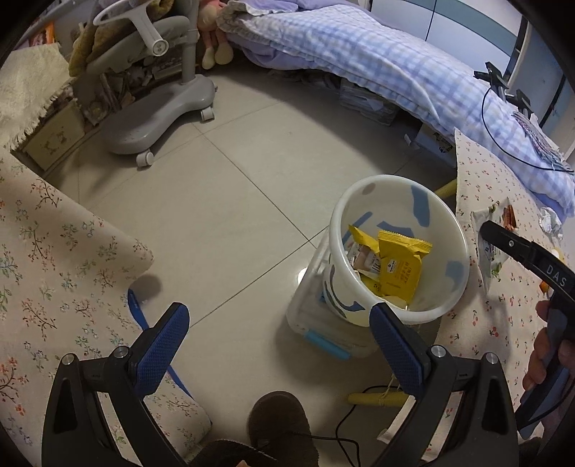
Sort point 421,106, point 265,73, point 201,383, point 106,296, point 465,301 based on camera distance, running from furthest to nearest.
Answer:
point 265,73 → point 421,106 → point 201,383 → point 106,296 → point 465,301

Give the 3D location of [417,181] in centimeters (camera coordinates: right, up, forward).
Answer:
(50.2, 22.5, 68.2)

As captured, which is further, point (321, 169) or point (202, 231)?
point (321, 169)

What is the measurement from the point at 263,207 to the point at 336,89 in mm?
819

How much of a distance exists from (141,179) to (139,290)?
0.406 m

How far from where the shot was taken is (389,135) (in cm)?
79.1

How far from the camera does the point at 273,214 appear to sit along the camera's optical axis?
0.596 meters

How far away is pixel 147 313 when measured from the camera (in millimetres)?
462

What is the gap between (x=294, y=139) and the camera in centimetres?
74.0

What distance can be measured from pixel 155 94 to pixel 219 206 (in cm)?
75.6

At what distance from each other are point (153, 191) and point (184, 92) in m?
0.495

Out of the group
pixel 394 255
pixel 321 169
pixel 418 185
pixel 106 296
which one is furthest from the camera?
pixel 321 169

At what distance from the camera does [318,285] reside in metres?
0.381

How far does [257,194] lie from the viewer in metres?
0.622

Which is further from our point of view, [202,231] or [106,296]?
[202,231]

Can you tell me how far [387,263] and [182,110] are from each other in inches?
35.54

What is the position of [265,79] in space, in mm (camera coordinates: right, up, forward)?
(-89, 906, 986)

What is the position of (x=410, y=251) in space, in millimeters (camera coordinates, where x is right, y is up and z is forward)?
(181, -12, 274)

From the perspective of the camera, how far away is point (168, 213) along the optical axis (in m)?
0.590

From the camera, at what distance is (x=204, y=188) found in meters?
0.631

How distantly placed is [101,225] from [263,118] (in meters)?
0.745

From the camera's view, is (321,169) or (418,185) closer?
(418,185)

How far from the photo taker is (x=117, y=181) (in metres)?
0.649
